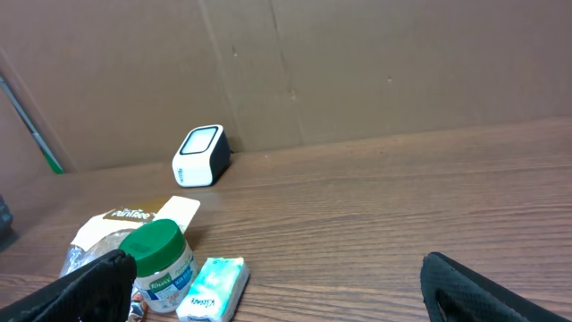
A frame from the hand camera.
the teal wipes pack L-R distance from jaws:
left 74 mm
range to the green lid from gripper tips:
254 mm
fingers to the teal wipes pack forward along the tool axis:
129 mm
